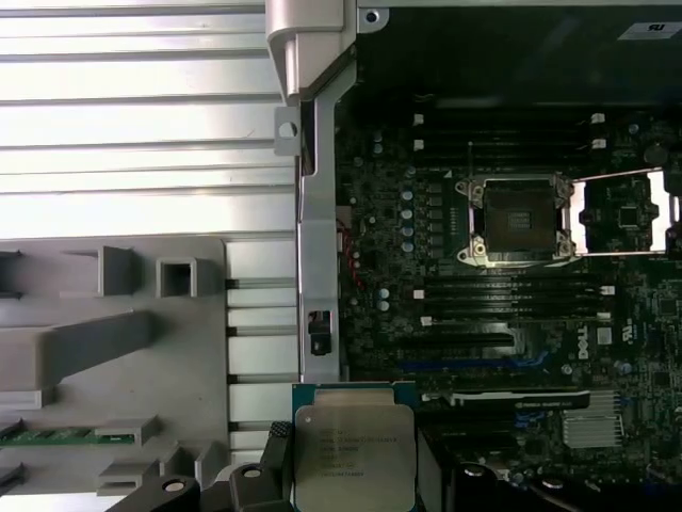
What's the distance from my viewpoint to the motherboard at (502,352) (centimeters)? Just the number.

34

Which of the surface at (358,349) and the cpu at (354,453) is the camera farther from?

surface at (358,349)

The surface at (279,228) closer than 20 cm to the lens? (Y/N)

N

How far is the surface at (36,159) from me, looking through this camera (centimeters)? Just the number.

36

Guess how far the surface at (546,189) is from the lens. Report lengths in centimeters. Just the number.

34

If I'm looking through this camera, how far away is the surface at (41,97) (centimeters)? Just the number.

36

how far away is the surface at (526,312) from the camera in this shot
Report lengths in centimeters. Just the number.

34

